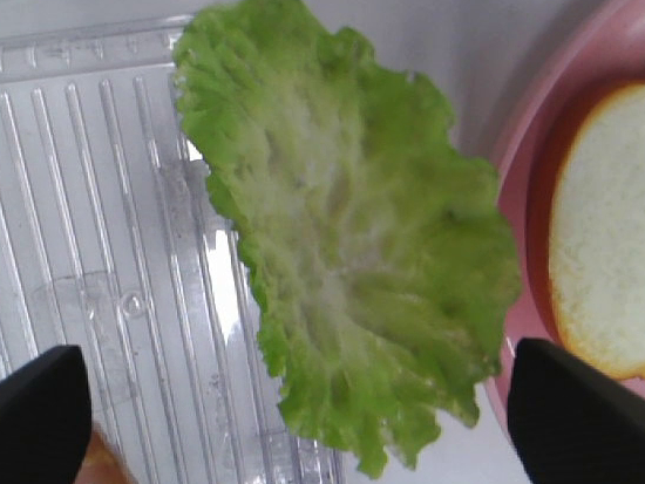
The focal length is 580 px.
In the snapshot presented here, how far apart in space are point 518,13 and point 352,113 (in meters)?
0.104

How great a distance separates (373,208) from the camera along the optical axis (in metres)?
0.124

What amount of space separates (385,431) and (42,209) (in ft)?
0.447

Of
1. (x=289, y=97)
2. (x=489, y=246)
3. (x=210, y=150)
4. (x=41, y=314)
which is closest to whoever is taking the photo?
(x=489, y=246)

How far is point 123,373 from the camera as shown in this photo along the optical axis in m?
0.211

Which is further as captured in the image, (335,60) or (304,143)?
(304,143)

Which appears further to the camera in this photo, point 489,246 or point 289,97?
point 289,97

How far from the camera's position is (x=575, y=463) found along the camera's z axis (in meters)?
0.101

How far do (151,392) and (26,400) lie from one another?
0.125m

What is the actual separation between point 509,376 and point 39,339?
16.4 centimetres

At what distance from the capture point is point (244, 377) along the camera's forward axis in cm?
21.5

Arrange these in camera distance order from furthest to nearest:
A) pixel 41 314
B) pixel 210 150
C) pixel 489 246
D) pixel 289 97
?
pixel 41 314 → pixel 210 150 → pixel 289 97 → pixel 489 246

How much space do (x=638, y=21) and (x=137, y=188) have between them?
0.165m

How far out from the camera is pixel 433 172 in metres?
0.109

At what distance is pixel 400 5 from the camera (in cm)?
18.6

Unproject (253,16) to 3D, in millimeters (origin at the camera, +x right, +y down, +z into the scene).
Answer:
(-14, -46, 118)

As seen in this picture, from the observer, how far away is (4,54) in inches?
7.16

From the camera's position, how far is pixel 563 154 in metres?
0.177

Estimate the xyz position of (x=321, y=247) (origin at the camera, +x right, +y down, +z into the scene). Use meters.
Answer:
(0.000, 0.001, 0.142)

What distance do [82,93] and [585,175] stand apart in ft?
0.523

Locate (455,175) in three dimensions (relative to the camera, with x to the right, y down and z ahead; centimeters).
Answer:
(2.4, -1.2, 10.6)

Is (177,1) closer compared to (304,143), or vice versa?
(304,143)

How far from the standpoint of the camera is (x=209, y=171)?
0.639ft
